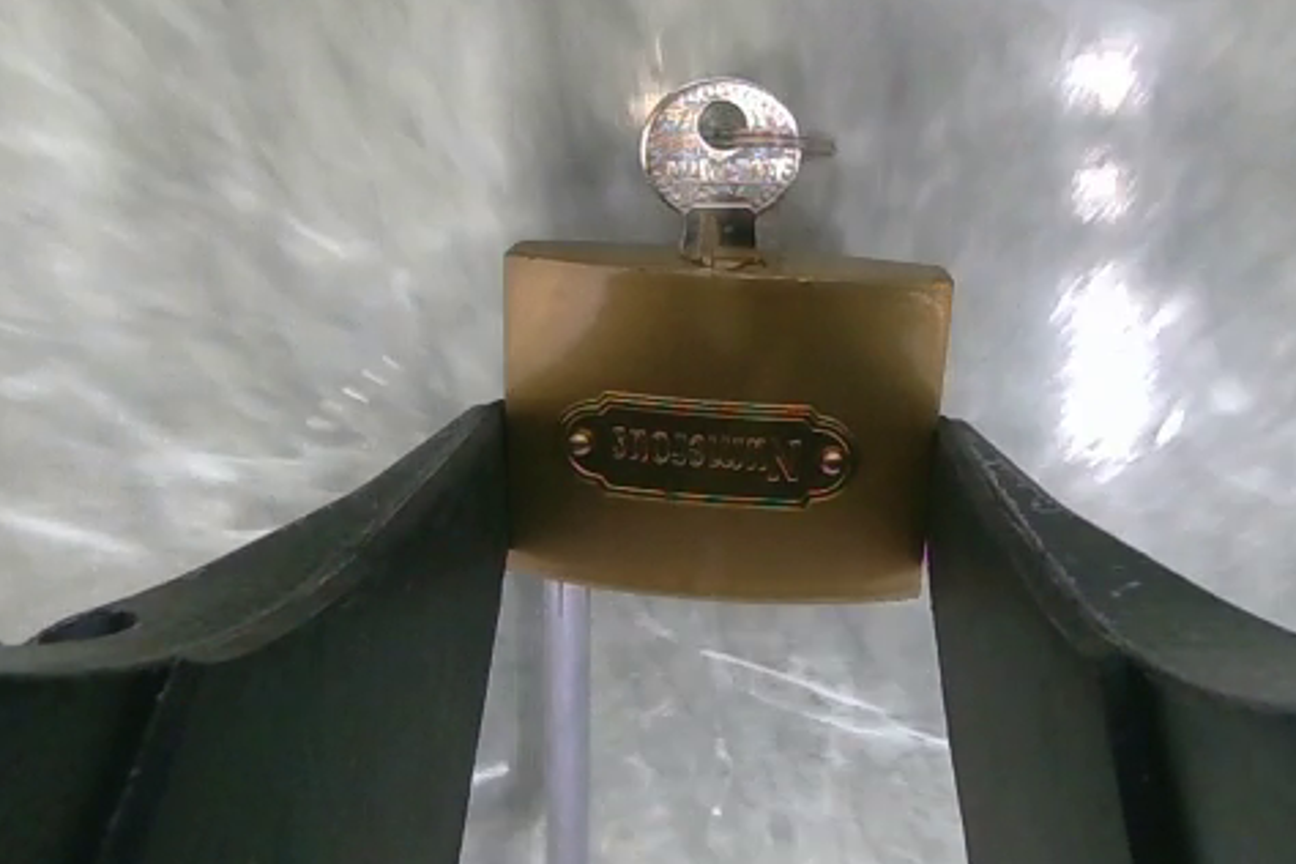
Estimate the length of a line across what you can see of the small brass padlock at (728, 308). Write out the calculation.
Physical span: about 6.6 cm
Edge pixels: (728, 80), (728, 597)
Span in the image = 597 - 80 = 517 px
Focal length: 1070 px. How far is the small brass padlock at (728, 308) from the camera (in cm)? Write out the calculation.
Depth = focal length * physical span / span in the image = 1070 * 6.6 / 517 = 13.7 cm
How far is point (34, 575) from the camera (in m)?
0.195
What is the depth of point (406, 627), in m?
0.096
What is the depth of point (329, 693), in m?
0.081
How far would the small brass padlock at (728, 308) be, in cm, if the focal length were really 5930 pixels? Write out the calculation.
Depth = focal length * physical span / span in the image = 5930 * 6.6 / 517 = 75.7 cm
